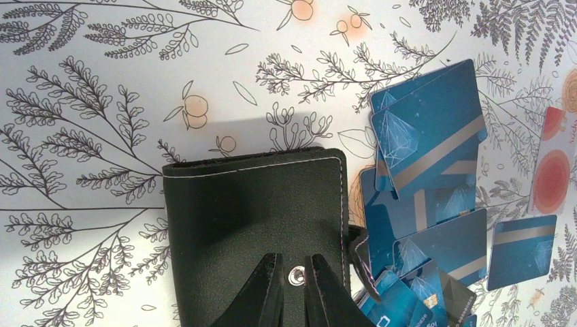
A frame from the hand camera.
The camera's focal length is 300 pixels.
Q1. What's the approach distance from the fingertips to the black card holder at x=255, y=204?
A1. 24 mm

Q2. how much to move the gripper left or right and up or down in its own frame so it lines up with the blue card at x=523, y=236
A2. 183 mm right / 80 mm down

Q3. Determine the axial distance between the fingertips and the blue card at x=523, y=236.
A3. 117 mm

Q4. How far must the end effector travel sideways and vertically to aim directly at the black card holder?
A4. 15 mm left / 9 mm up

